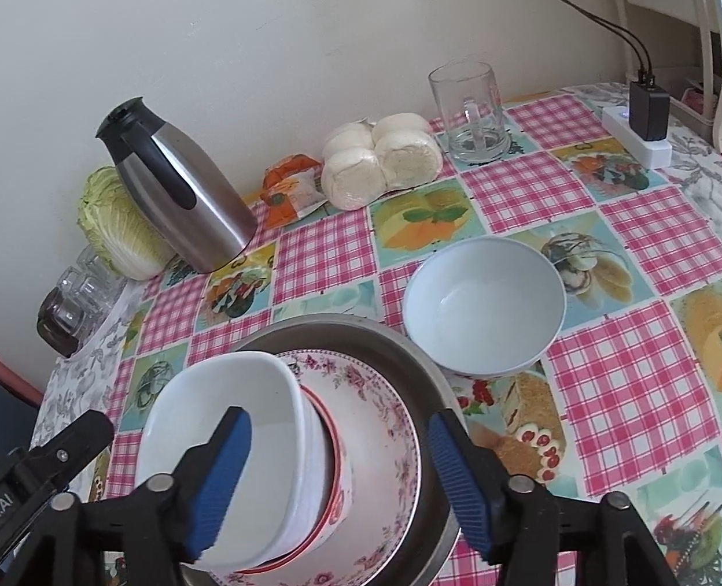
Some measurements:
The 3D distance between pixel x=418, y=199 and pixel x=153, y=363 comes to forty centimetres.
The depth of pixel x=330, y=308 is thirty-six centimetres.
Relative to the camera, pixel x=418, y=199 sits at a depth of forty centimetres.
Measured from the camera, pixel x=126, y=195 is forty-five centimetres away.
The distance from the camera to pixel x=637, y=363 is twenty centimetres.
